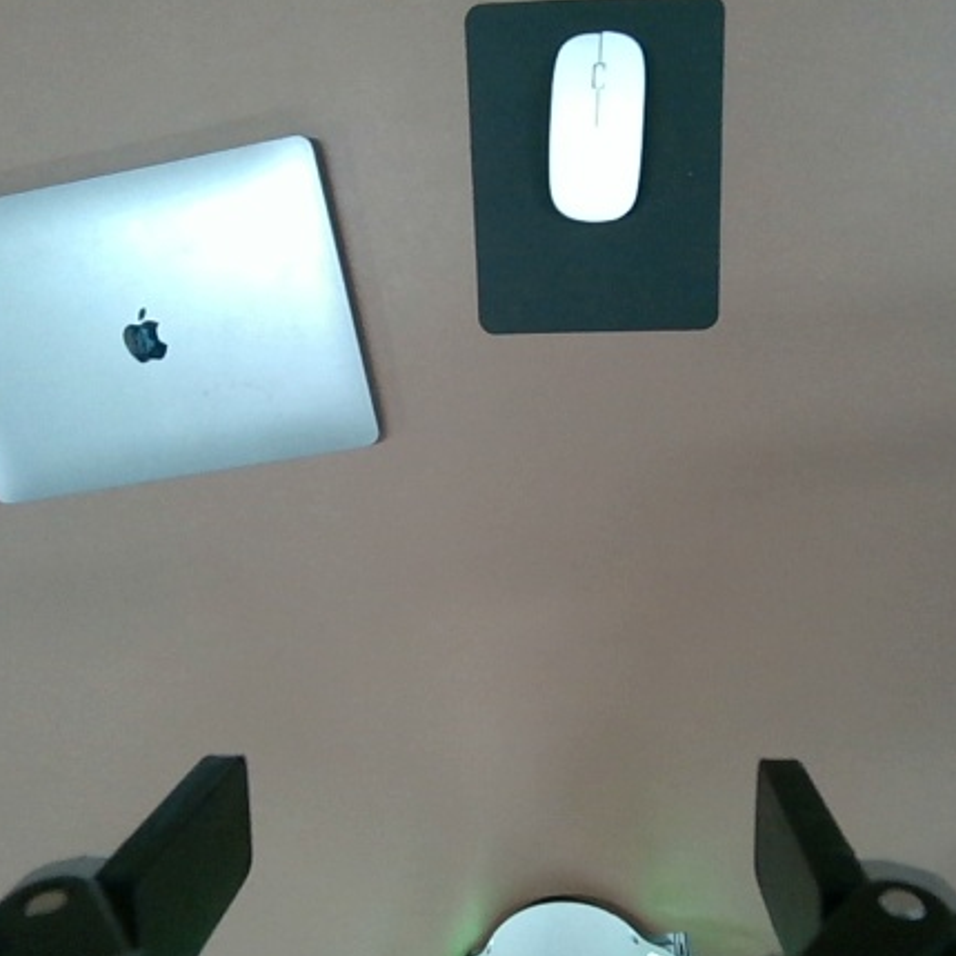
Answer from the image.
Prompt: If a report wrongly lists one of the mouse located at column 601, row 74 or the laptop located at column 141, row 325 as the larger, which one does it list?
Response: The mouse

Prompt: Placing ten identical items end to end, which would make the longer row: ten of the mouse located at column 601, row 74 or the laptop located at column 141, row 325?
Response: The laptop

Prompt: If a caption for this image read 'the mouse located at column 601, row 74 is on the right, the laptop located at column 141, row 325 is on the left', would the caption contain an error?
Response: No

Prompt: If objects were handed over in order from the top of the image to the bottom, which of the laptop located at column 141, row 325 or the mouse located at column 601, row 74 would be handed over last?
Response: The laptop

